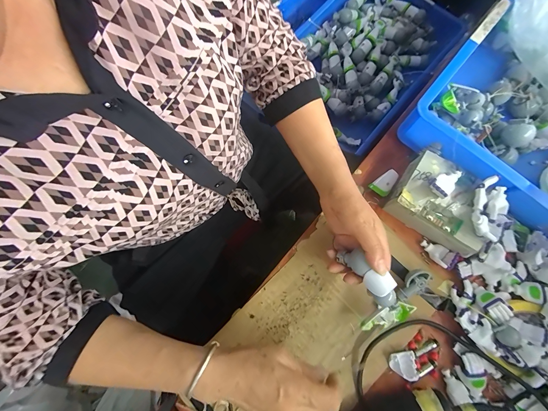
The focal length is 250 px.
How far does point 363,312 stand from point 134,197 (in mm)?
324

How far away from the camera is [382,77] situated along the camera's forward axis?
721mm

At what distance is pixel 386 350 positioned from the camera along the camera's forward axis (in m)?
0.34

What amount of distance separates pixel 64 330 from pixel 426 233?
0.47 m

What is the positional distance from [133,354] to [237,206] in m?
0.25

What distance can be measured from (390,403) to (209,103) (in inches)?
16.47

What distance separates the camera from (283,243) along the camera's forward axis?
0.98 m

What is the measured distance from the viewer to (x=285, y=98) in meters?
0.34

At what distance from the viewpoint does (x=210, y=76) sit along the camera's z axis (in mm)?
205

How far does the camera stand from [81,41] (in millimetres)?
146

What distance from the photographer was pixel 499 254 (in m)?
0.34

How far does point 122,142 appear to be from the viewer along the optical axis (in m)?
0.19

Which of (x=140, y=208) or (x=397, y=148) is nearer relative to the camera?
(x=140, y=208)

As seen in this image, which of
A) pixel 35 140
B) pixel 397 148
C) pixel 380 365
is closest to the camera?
pixel 35 140

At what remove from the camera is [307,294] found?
36.4cm

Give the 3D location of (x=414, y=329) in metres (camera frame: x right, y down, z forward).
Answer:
(0.192, 0.169, 0.348)

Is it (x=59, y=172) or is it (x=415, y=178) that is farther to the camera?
(x=415, y=178)

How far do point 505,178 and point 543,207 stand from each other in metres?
0.06

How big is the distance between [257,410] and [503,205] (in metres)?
0.38

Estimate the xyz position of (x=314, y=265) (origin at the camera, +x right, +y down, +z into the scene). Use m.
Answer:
(0.060, 0.088, 0.373)

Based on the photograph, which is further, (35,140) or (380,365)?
(380,365)

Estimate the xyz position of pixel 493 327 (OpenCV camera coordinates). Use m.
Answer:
(0.283, 0.158, 0.328)

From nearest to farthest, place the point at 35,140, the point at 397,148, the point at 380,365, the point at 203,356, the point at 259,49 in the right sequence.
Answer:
the point at 35,140 < the point at 203,356 < the point at 259,49 < the point at 380,365 < the point at 397,148
